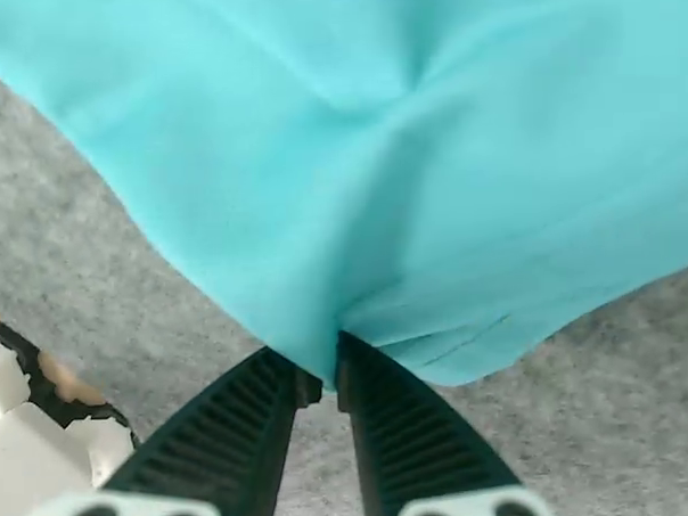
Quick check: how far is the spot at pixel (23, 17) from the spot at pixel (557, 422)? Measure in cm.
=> 16.6 cm
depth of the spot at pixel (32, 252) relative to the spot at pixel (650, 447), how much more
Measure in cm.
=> 3.5 cm
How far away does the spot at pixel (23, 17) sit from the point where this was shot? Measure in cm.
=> 11.4 cm
